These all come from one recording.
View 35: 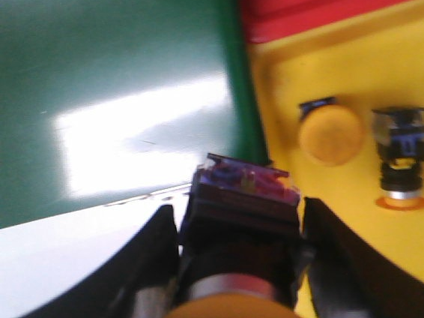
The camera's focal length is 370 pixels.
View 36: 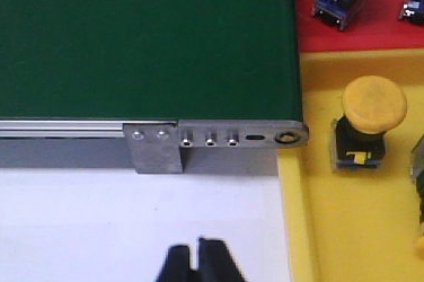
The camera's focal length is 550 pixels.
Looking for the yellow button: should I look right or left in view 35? right
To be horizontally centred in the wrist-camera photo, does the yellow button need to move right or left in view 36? left
